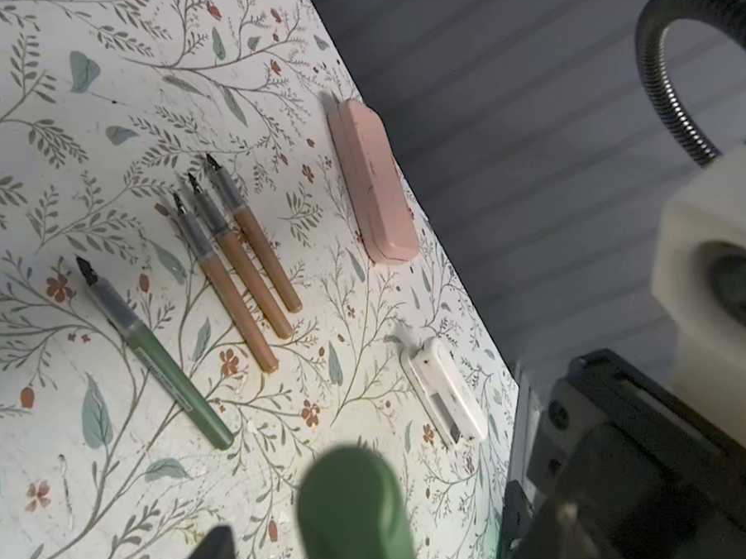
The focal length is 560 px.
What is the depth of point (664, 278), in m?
0.108
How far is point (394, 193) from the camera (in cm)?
57.4
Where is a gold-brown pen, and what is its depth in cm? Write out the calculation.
Pixel: (227, 187)
Endpoints: (208, 155), (297, 311)
Size in pixels = sqrt((297 - 208)^2 + (311 - 155)^2) = 180 px
Actual size ≈ 12.0 cm
Distance from the camera = focal length * actual size / size in pixels = 560 * 12.0 / 180 = 37.3 cm
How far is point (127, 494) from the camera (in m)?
0.254
